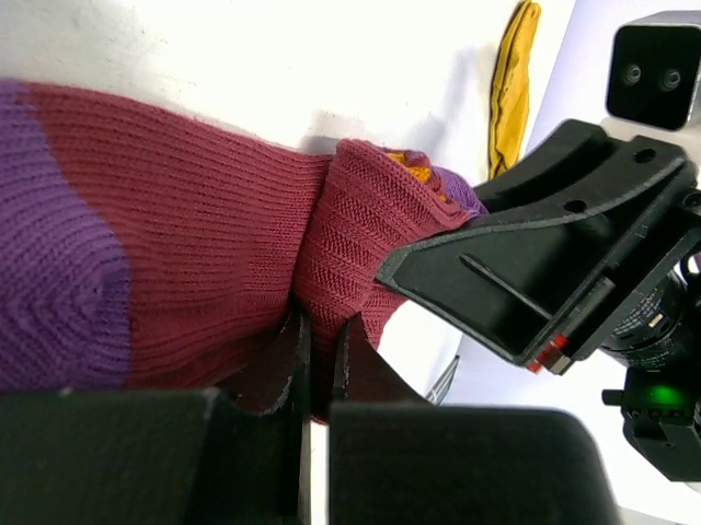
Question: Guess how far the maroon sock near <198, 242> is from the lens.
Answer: Roughly 0.100 m.

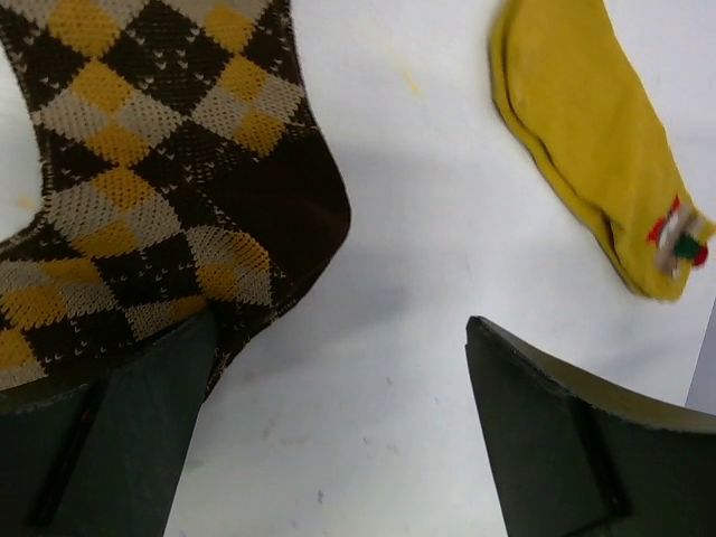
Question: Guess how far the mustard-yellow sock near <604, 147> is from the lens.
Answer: Roughly 0.253 m.

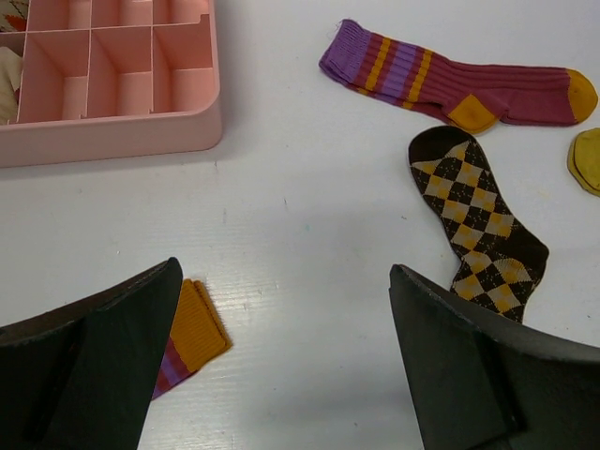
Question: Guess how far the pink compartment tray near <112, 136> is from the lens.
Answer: Roughly 0.344 m.

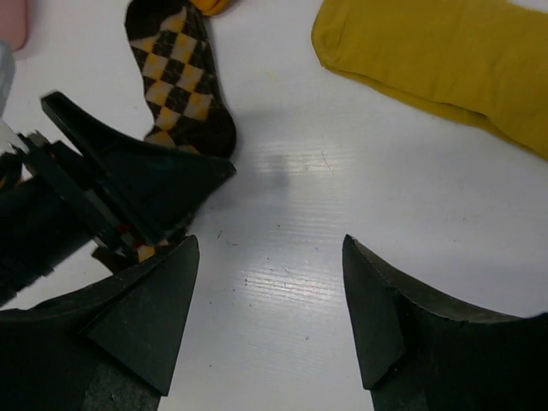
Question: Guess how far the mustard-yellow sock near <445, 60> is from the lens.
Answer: Roughly 0.241 m.

